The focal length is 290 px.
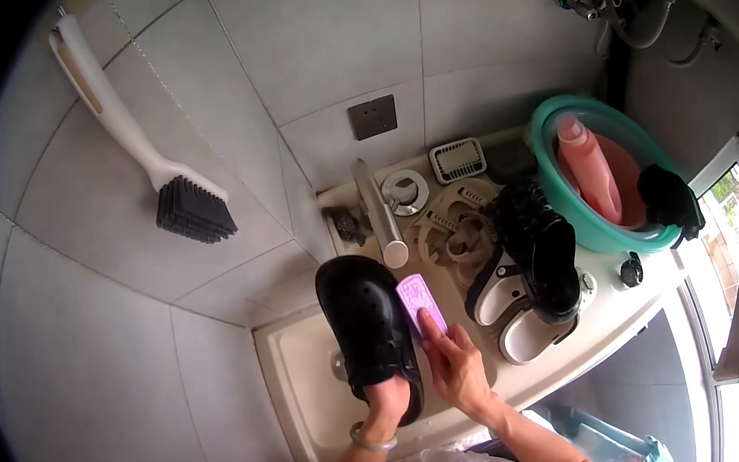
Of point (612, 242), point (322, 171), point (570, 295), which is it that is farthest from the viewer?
point (322, 171)

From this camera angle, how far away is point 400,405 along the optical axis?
311mm

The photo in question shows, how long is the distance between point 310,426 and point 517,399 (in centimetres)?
42.6

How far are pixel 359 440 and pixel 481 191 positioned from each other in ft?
1.697

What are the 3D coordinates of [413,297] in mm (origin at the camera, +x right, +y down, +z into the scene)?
(58, 87, 362)

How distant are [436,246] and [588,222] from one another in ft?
1.032

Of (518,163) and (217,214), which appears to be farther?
(518,163)

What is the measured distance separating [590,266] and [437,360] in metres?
0.435

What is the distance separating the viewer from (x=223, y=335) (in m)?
0.465

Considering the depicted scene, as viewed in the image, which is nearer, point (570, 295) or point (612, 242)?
point (570, 295)

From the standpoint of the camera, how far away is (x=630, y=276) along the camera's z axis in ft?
1.433

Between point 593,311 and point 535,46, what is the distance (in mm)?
582

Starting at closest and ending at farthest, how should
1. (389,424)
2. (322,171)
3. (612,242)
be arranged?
(389,424) < (612,242) < (322,171)

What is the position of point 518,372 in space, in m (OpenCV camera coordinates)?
(0.285, 0.271, 0.445)

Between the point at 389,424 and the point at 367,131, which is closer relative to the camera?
the point at 389,424

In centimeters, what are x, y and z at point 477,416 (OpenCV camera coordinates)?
(13.7, 24.1, 29.4)

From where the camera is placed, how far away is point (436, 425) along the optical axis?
43.2 centimetres

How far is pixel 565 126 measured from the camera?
15.51 inches

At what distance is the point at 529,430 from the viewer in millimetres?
267

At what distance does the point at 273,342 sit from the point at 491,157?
0.679 m

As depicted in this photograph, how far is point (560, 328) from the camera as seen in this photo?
0.432 meters

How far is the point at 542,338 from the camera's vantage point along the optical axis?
0.434 m

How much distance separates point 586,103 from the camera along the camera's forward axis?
50.9 cm
